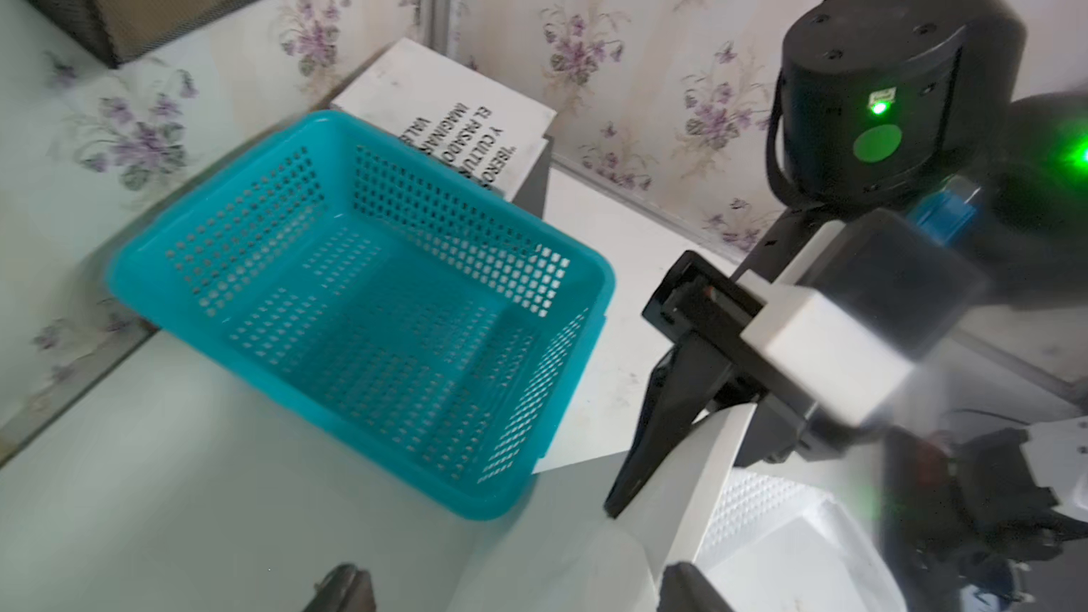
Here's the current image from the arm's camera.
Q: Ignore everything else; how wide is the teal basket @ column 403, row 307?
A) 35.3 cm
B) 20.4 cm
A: A) 35.3 cm
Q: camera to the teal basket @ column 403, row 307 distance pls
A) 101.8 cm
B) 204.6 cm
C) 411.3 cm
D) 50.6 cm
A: D) 50.6 cm
